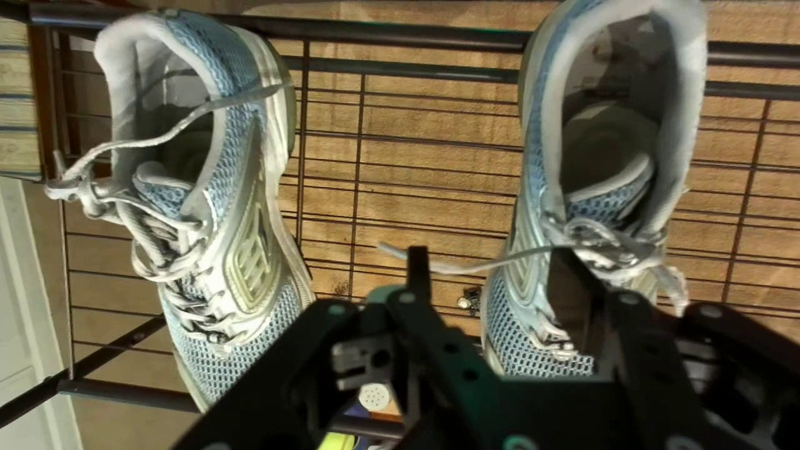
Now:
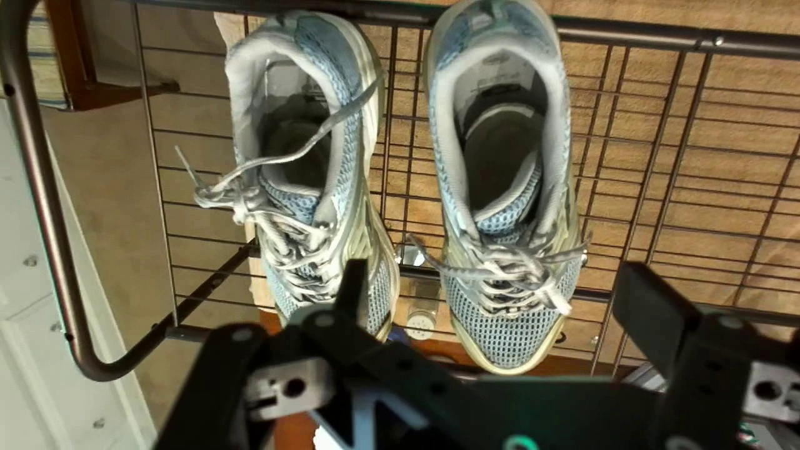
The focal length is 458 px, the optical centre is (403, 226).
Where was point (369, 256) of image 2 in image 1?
[266, 274]
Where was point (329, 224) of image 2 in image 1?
[201, 221]
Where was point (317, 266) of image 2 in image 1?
[194, 277]
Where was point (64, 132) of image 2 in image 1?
[42, 211]
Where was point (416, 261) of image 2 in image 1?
hidden
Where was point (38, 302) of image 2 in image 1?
out of view
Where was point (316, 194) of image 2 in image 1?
[186, 186]
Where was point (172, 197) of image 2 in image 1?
hidden
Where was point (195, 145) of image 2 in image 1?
hidden
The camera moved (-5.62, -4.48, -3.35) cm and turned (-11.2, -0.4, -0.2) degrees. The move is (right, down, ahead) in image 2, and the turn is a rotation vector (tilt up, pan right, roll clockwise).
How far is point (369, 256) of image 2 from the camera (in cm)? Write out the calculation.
Match in image 1: (266, 274)
Lens distortion: small
Corrected for the turn = (266, 274) rotated by (11.2, 0.4, 0.2) degrees = (270, 184)
Disparity in x = 270 - 369 = -99 px
Pixels from centre = 270 - 403 = -133 px
Depth = (focal length · move right - pixels from centre · move ahead) / disparity = (458 · (-5.62) - (-133) · (-3.35)) / (-99) = (-2573.96 - 445.55) / (-99) = -3019.51 / (-99) = 30.5 cm
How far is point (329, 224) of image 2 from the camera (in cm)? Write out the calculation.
Match in image 1: (201, 221)
Lens distortion: small
Corrected for the turn = (201, 221) rotated by (11.2, 0.4, 0.2) degrees = (201, 130)
Disparity in x = 201 - 329 = -128 px
Pixels from centre = 201 - 403 = -202 px
Depth = (focal length · move right - pixels from centre · move ahead) / disparity = (458 · (-5.62) - (-202) · (-3.35)) / (-128) = (-2573.96 - 676.7) / (-128) = -3250.66 / (-128) = 25.4 cm
